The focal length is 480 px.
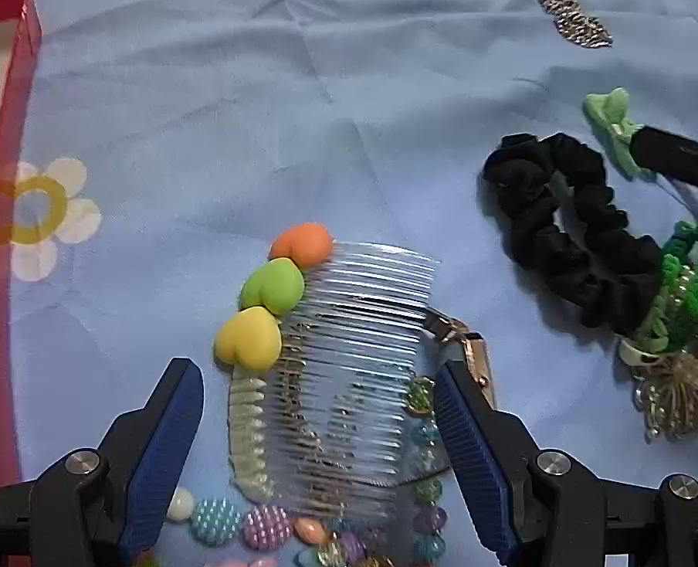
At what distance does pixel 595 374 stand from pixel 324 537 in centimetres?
11.5

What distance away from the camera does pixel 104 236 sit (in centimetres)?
13.3

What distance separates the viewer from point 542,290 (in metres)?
0.17

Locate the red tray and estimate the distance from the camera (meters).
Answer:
(12, 204), 0.126 meters

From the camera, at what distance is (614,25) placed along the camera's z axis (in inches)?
10.41

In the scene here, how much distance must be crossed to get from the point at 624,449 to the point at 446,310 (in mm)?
96

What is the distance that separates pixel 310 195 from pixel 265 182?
0.02 m

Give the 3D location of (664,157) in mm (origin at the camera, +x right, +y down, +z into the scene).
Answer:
(134, -50, 164)

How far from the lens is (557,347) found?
162 mm

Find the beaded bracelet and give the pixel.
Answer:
[306,558]

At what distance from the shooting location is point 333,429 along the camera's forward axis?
13.2cm

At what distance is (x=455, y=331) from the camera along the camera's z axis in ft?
0.46

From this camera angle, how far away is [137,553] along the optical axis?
0.07 meters

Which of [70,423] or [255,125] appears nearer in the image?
[70,423]

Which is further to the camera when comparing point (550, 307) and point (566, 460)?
point (550, 307)

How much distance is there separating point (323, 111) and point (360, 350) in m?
0.09

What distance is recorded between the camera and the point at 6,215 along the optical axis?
11.9 centimetres

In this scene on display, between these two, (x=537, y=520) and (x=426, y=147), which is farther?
(x=426, y=147)

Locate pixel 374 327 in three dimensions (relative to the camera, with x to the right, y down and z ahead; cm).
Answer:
(0.8, 1.3, 14.3)

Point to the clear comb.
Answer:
(356, 358)
